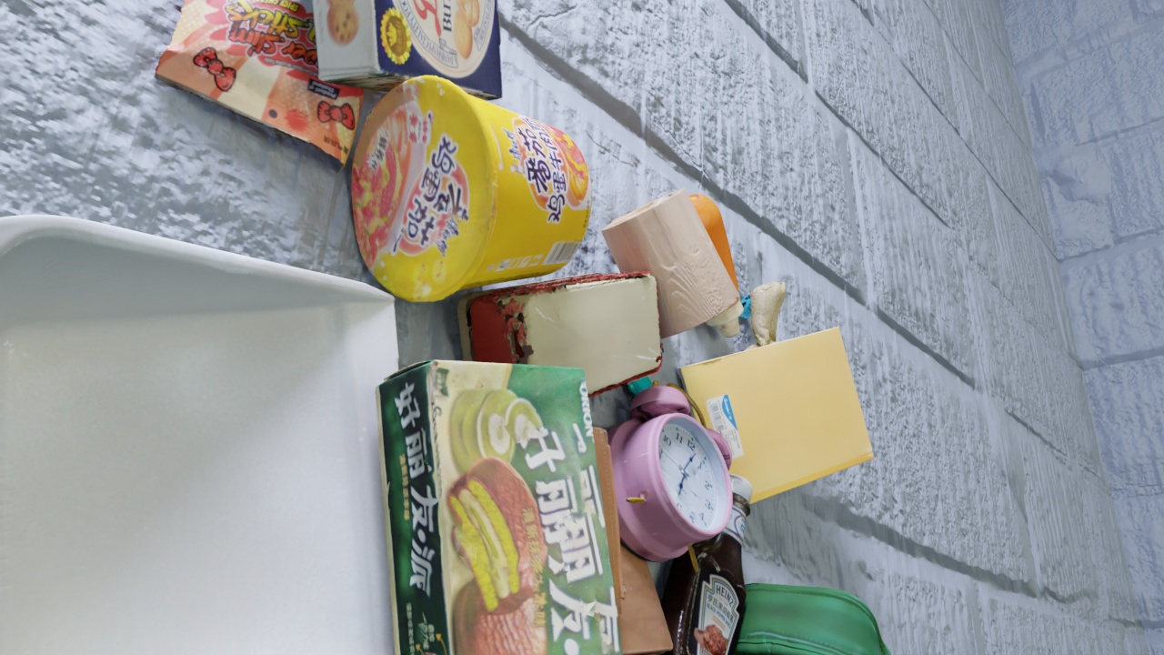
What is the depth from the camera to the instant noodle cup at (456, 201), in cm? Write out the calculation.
Opposite edges: (350, 191), (591, 191)
Physical size parallel to the image plane ≈ 15.9 cm
Apparent size = 591 - 350 = 241 px
Focal length ≈ 830 px
Depth = focal length · physical size / apparent size = 830 · 15.9 / 241 = 54.8 cm
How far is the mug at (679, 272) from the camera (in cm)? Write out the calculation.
Opposite edges: (657, 198), (728, 336)
Physical size parallel to the image plane ≈ 13.5 cm
Apparent size = √((728 - 657)² + (336 - 198)²) = 155 px
Depth = focal length · physical size / apparent size = 830 · 13.5 / 155 = 72.3 cm
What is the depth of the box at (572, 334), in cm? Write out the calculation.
Opposite edges: (462, 346), (659, 329)
Physical size parallel to the image plane ≈ 14.8 cm
Apparent size = √((659 - 462)² + (346 - 329)²) = 198 px
Depth = focal length · physical size / apparent size = 830 · 14.8 / 198 = 62.0 cm
